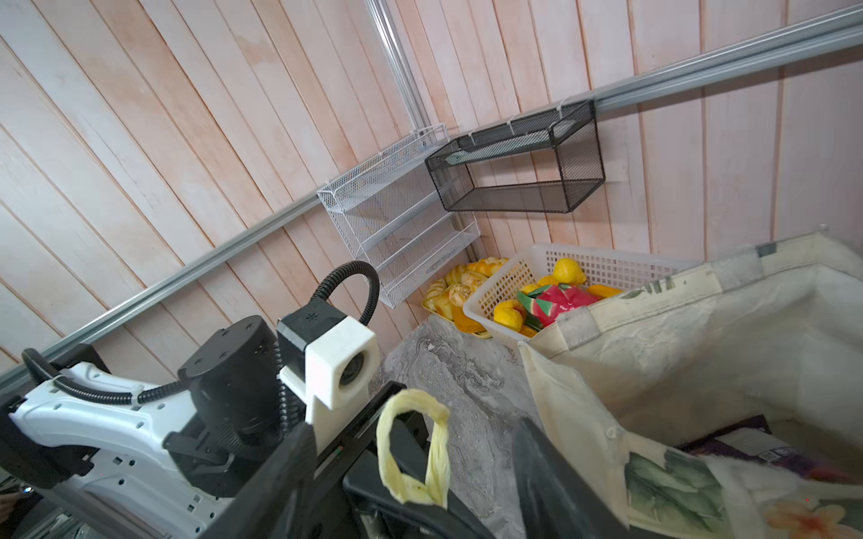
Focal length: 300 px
Compared with the spot now at the image centre, does the purple packet at (747, 448) slip out of the picture later or earlier when the camera turns right?
Options: earlier | later
later
A graduated filter darkens the photo progressively toward its bottom edge. Which of the purple packet at (747, 448) or the cream canvas tote at (699, 350) gets darkened more?
Options: the cream canvas tote | the purple packet
the purple packet
Scanning this photo from top to bottom, which do you reach first, the cream canvas tote at (699, 350) or the purple packet at (747, 448)?
Options: the cream canvas tote | the purple packet
the cream canvas tote
